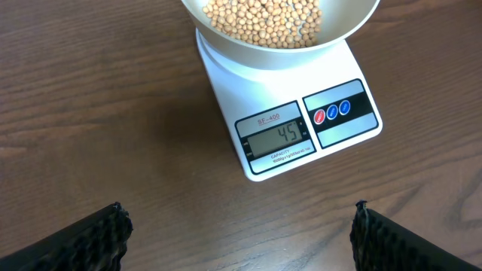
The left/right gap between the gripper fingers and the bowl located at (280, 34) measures 1.4 in right.
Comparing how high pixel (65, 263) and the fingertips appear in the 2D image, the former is lower.
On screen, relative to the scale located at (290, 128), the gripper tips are lower.
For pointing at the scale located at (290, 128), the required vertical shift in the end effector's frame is down.
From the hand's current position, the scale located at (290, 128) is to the right.
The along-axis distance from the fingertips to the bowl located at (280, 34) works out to 7.2 in.
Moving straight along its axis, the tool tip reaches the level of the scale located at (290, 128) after 5.9 in.
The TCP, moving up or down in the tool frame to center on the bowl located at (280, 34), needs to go 2.2 in up.
